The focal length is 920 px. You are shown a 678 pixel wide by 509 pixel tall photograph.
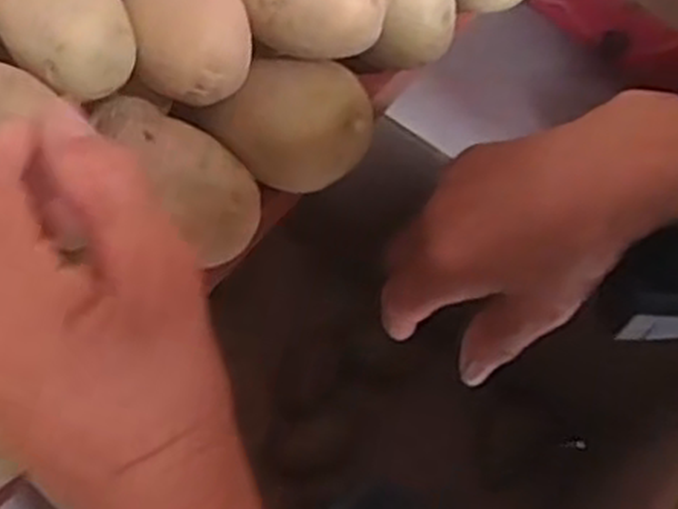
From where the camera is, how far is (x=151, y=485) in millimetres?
221

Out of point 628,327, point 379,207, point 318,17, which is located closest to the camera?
point 318,17

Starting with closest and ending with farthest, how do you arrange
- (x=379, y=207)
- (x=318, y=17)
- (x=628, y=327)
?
1. (x=318, y=17)
2. (x=628, y=327)
3. (x=379, y=207)

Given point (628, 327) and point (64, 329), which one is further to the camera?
point (628, 327)

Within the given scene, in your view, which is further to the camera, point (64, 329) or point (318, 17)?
point (318, 17)

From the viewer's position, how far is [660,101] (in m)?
0.353

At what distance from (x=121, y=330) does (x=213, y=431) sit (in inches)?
1.37

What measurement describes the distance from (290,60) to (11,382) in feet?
0.626

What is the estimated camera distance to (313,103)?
35.0cm

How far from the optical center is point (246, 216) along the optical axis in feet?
1.140

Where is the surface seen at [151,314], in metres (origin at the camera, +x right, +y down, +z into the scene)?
(-0.045, 0.014, 0.220)

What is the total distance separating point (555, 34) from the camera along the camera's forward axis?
81.9cm

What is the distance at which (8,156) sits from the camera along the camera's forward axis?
0.218 meters

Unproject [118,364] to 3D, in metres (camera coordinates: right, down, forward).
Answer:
(-0.051, 0.025, 0.213)

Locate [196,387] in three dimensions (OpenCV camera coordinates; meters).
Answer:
(-0.035, 0.032, 0.227)

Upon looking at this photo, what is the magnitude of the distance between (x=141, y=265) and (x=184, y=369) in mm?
27

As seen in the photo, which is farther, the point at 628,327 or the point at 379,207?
the point at 379,207

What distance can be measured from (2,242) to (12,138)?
3.4 centimetres

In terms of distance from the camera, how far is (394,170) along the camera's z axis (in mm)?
718

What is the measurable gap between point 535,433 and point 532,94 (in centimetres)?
28.5

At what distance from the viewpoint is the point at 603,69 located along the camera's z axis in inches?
33.10

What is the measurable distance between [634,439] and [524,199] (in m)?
0.456

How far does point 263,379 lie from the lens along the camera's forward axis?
0.755 metres
